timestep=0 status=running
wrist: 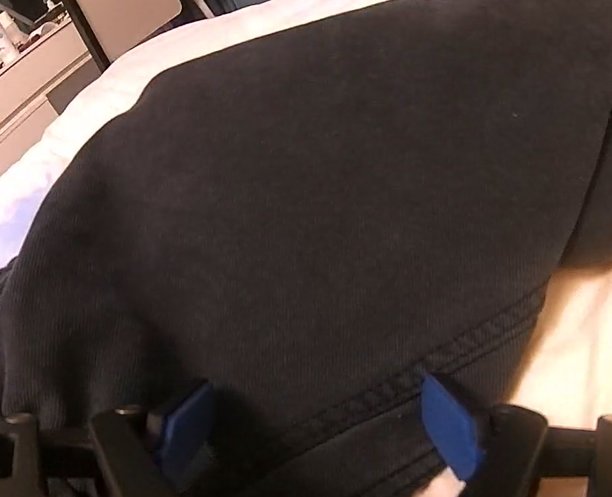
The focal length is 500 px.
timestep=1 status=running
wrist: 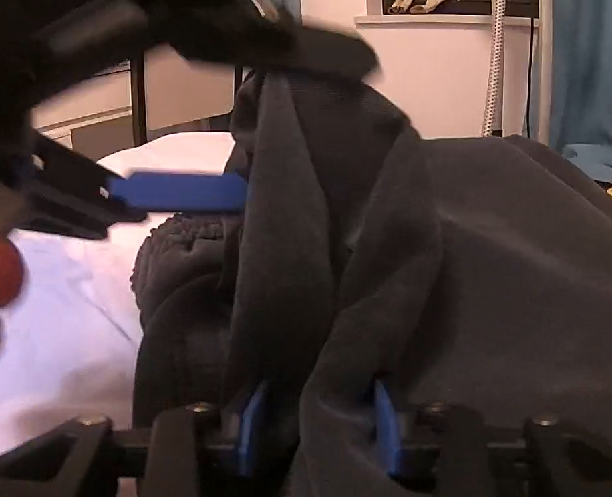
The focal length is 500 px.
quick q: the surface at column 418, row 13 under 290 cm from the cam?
yes
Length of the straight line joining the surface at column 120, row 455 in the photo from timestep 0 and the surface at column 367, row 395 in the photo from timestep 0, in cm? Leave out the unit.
6.2
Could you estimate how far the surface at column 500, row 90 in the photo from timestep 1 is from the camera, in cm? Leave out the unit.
113.2
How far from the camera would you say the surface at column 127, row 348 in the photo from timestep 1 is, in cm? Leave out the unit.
27.6
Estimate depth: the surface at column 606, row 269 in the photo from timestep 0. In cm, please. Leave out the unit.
14.5
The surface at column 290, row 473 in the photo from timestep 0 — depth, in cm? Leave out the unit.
11.2
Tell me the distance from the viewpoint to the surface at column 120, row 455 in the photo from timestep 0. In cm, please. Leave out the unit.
7.4
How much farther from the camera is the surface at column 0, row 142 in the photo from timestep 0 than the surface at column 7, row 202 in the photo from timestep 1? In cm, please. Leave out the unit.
108.4
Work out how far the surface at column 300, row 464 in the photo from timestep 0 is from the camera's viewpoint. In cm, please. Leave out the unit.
11.3
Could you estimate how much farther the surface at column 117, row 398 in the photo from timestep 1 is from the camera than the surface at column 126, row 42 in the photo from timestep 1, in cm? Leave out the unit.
13.7
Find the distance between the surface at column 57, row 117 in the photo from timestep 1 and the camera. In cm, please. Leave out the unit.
125.5
